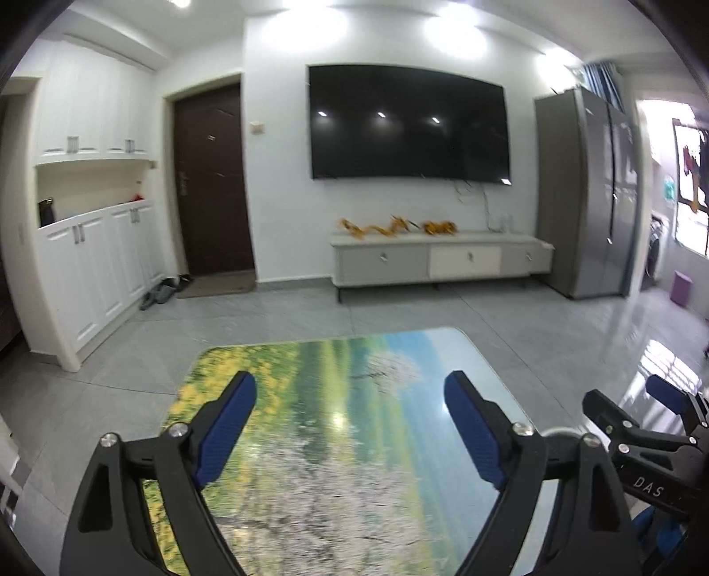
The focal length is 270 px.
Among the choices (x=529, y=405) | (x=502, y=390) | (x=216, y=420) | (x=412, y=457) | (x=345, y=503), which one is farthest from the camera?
(x=529, y=405)

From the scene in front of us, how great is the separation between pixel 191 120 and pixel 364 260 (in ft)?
7.597

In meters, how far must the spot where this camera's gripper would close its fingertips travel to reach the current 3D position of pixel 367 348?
0.414

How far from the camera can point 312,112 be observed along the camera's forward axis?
1.513m

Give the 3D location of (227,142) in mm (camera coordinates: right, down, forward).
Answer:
(-1182, -1493, 2114)

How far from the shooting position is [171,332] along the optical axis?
5.030 ft

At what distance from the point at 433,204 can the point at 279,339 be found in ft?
4.737

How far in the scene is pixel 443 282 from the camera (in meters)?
2.067

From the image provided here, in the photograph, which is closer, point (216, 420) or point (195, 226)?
point (216, 420)

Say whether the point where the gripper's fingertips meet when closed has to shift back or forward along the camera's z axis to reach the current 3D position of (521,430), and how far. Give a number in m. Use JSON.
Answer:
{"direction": "back", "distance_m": 0.063}

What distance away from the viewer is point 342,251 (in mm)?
1690

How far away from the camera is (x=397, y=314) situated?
1648 mm

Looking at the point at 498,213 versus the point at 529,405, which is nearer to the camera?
the point at 529,405

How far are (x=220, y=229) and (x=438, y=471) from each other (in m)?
2.734

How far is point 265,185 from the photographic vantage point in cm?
177.6

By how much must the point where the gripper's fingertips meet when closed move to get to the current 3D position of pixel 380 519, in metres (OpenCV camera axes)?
(0.033, 0.207, 0.094)

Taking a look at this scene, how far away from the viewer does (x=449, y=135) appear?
163.1 centimetres

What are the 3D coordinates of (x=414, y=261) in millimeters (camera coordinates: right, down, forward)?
(427, -244, 1769)

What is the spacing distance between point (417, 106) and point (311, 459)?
2.053 meters

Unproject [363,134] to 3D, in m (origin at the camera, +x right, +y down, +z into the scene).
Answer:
(0.084, -1.110, 1.608)

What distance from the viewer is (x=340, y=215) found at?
74.59 inches

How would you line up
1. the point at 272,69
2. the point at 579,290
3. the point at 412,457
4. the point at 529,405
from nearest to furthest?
the point at 412,457
the point at 529,405
the point at 272,69
the point at 579,290

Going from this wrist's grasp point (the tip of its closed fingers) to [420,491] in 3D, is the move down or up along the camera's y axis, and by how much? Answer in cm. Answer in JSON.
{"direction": "down", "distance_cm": 19.1}

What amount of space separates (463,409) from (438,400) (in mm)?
336

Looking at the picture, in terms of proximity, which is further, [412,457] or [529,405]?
[529,405]

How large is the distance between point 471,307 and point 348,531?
168.5 centimetres

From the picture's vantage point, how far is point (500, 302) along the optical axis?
173.2 cm
